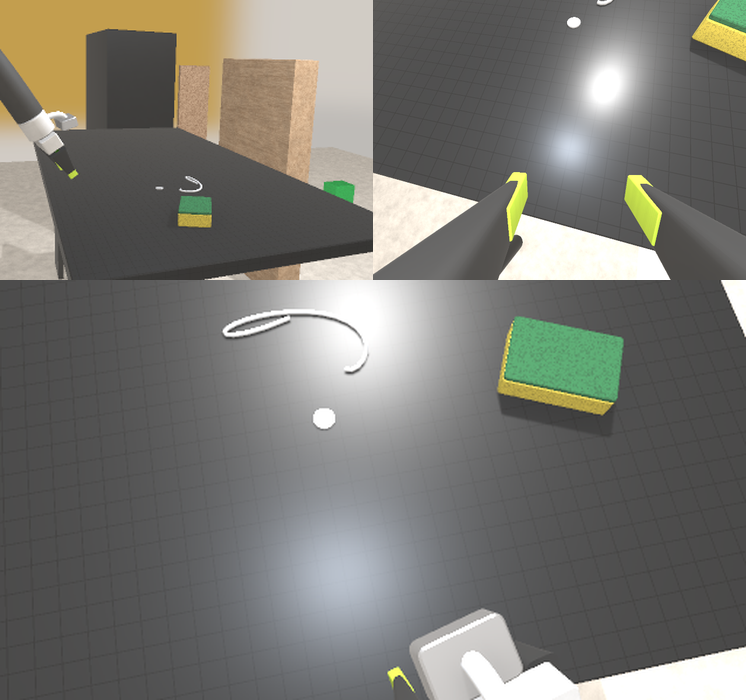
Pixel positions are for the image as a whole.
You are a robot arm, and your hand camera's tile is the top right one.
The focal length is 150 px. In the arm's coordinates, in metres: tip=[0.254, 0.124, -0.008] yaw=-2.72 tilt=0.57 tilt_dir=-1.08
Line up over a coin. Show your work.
Coin: at (573, 22)
Where the gripper would land: (573, 186)
Gap right in the picture ≈ 0.001 m
Gap up in the picture ≈ 0.254 m
Picture right, in the arm's axes = (cos(yaw), sin(yaw)) = (cos(-2.72), sin(-2.72)) = (-0.912, -0.409)
Picture up, in the arm's axes = (-sin(yaw), cos(yaw)) = (0.409, -0.912)
Move = gap right * picture right + gap up * picture up = 0.001 * (-0.912, -0.409) + 0.254 * (0.409, -0.912) = (0.103, -0.232) m
Goal = tip + move = (0.254, 0.124) + (0.103, -0.232) = (0.357, -0.108) m
Distance to move = sqrt(0.103^2 + (-0.232)^2) = 0.254 m
Lined up already (within 0.02 m)? 0.254 >= 0.02, so no
